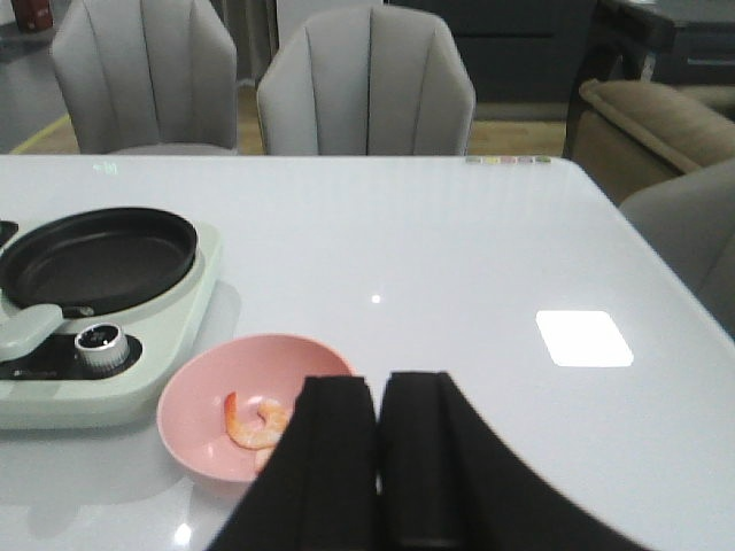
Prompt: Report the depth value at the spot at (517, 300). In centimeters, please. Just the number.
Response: 57.9

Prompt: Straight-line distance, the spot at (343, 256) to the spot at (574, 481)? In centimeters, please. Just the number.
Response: 34.0

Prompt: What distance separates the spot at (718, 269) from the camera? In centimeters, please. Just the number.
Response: 67.9

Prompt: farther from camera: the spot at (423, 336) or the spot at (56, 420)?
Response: spot at (423, 336)

